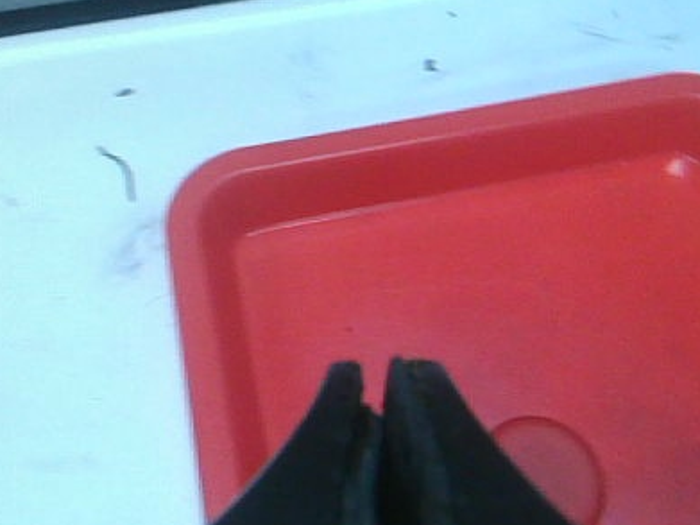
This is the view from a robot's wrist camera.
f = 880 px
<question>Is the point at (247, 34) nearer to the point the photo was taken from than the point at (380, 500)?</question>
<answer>Nope</answer>
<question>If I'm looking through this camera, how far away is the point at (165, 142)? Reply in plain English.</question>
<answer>About 411 mm.</answer>
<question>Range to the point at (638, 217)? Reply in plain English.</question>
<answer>The depth is 385 mm.</answer>
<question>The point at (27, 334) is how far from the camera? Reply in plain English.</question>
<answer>365 mm, roughly.</answer>
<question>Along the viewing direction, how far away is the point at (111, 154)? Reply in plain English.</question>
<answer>About 408 mm from the camera.</answer>
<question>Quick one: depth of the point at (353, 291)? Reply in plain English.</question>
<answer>That's 370 mm.</answer>
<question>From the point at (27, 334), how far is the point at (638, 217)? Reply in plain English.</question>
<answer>Looks like 263 mm.</answer>
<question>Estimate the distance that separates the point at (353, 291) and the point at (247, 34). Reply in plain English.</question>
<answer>About 156 mm, straight-line.</answer>
